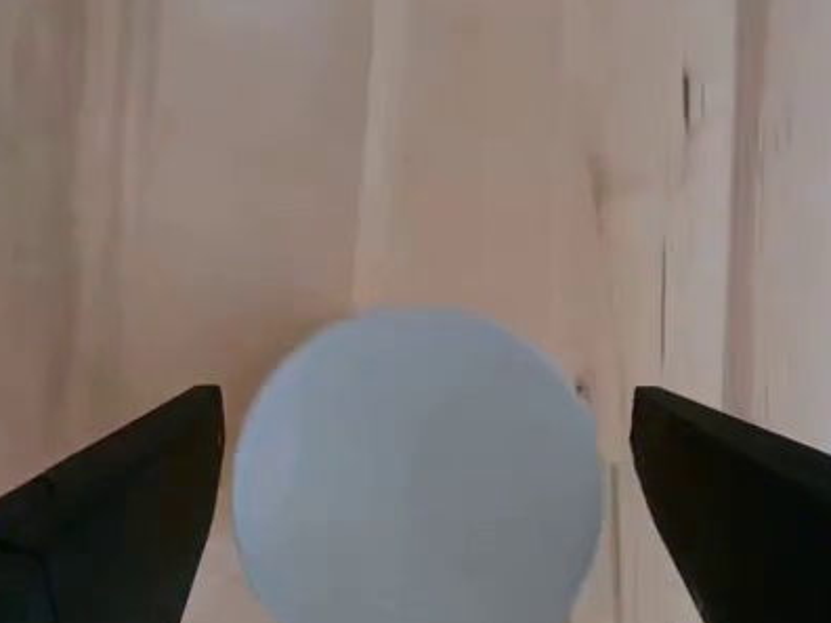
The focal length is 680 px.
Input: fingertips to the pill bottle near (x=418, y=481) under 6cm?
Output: Yep.
